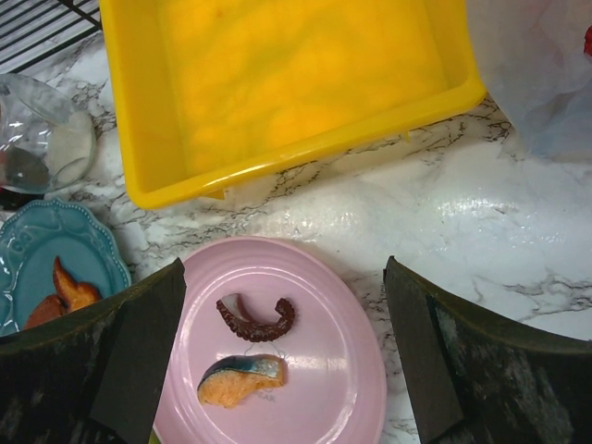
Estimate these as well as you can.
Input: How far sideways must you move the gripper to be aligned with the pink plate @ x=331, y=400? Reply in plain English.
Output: The off-center distance of the pink plate @ x=331, y=400 from the gripper centerline is 3.0 centimetres to the right.
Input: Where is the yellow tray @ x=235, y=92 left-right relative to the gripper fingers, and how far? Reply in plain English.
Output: Centering the tool tip on the yellow tray @ x=235, y=92 calls for a sideways translation of 4.6 centimetres to the left.
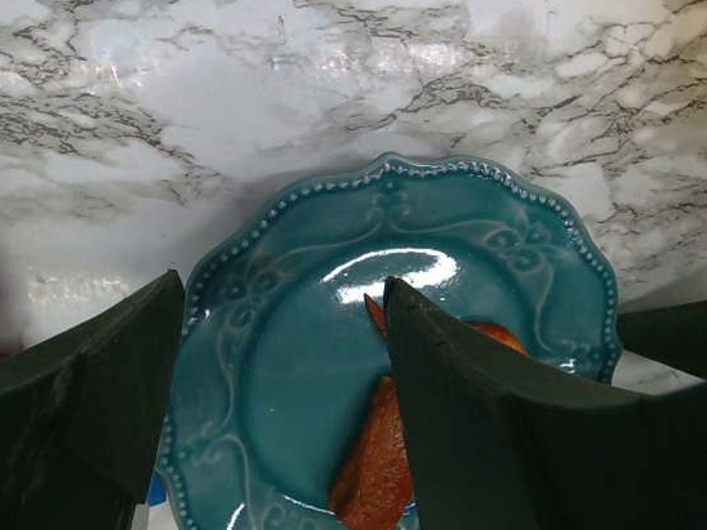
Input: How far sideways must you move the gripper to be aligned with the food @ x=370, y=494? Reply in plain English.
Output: The off-center distance of the food @ x=370, y=494 from the gripper centerline is 3.6 centimetres to the right.
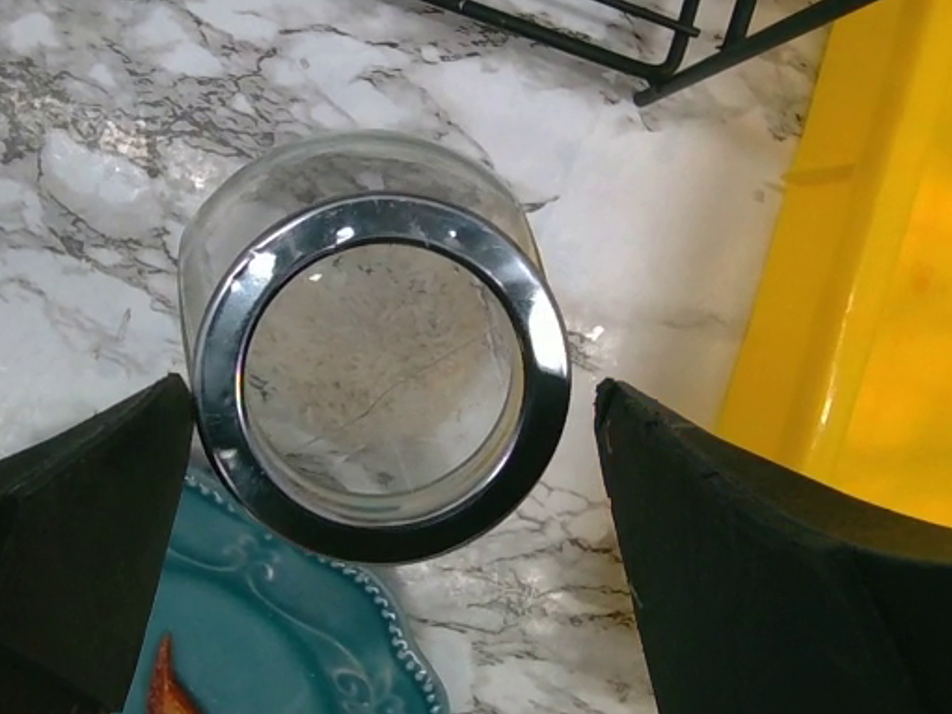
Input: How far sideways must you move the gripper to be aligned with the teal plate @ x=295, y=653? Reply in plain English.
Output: The off-center distance of the teal plate @ x=295, y=653 from the gripper centerline is 3.3 centimetres to the left.
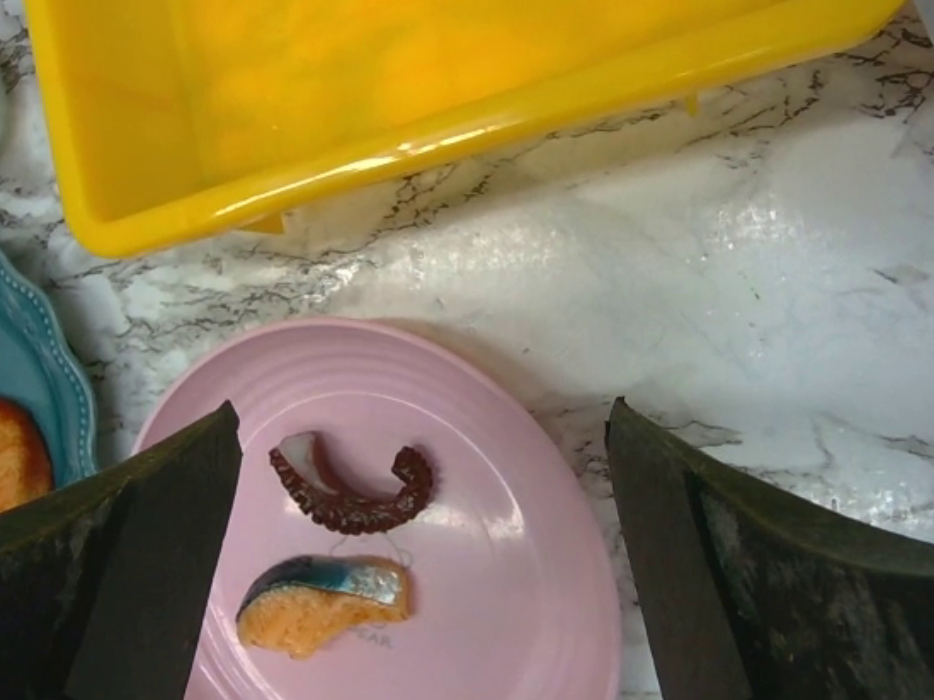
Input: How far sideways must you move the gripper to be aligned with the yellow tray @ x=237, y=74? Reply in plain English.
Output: The off-center distance of the yellow tray @ x=237, y=74 from the gripper centerline is 7.7 centimetres to the left.
